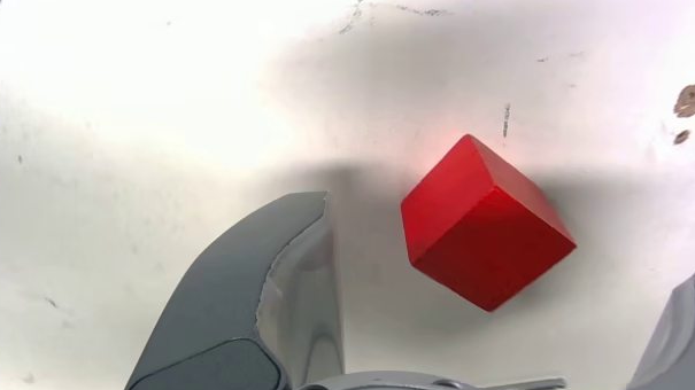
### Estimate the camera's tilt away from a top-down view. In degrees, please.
30 deg

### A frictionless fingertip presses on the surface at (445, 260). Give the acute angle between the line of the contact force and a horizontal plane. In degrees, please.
88 deg

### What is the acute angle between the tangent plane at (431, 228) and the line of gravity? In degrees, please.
5 deg

